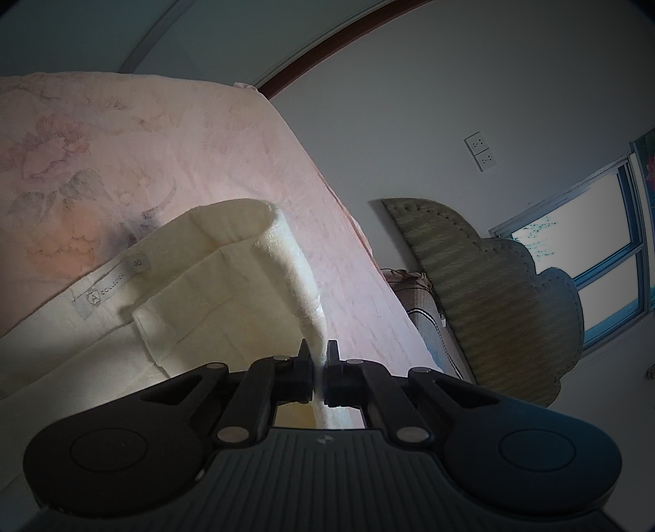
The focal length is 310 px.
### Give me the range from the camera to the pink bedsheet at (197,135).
309mm.

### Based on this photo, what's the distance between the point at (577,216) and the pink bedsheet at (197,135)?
1828mm.

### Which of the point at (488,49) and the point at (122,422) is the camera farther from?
The point at (488,49).

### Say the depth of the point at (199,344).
174mm.

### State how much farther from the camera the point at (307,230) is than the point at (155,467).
416mm.

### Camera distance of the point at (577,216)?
1236mm.

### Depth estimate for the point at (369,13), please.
1105mm.

